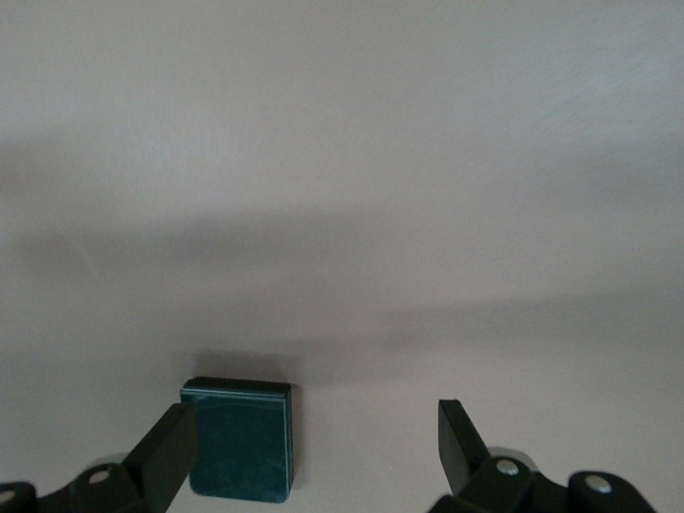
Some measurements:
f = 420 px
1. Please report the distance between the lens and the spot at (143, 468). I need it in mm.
around 113 mm
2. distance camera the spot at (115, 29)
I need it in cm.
around 23.4 cm
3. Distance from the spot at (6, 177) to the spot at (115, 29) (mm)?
around 122 mm
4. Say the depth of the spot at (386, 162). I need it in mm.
around 231 mm
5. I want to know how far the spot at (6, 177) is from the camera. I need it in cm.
around 26.6 cm
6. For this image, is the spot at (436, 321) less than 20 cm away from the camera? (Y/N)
N
